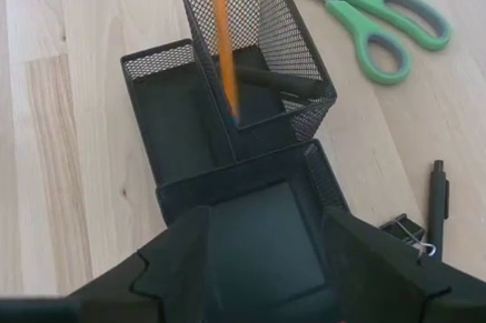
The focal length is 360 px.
- approach-axis distance from the gripper tips to the black pen at (437, 204): 13 centimeters
- the black pen at (437, 204) left/right of gripper: right
